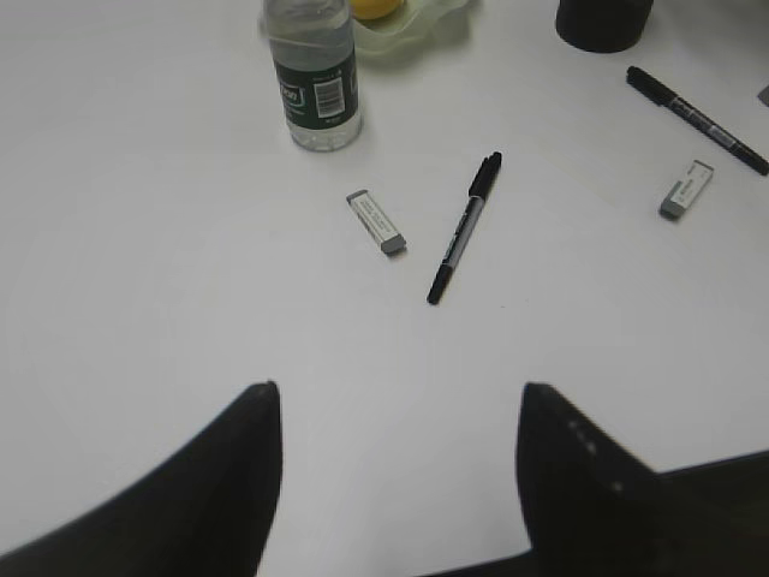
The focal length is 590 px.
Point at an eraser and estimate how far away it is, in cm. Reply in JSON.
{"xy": [382, 231], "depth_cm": 40.9}
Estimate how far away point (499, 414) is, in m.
0.34
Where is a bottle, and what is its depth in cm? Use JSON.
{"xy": [310, 30], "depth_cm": 38.4}
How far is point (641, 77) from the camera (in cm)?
49.0
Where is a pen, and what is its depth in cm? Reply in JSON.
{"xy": [489, 167], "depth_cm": 44.1}
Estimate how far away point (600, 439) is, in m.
0.09
